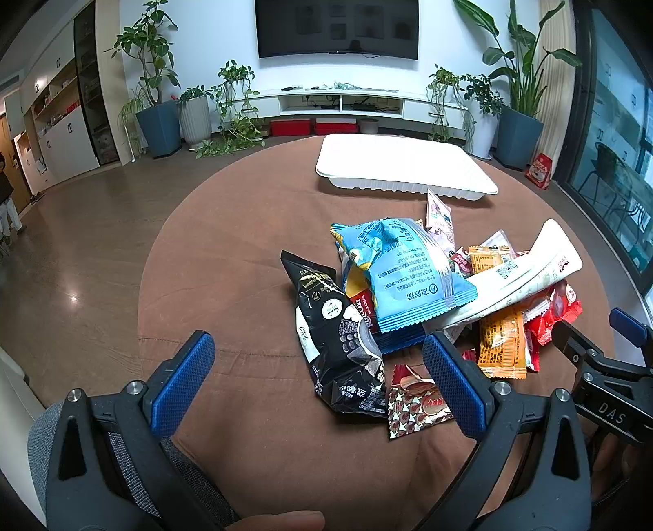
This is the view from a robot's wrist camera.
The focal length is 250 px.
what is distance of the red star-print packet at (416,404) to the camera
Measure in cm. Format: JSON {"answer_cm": 14.7}
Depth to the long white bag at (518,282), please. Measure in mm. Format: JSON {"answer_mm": 163}
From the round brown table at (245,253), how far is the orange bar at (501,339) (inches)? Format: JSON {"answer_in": 10.5}
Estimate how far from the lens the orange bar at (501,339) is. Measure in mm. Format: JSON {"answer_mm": 162}
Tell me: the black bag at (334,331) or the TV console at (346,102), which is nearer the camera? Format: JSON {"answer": "black bag"}
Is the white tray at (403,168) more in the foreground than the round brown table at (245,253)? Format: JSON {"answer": false}
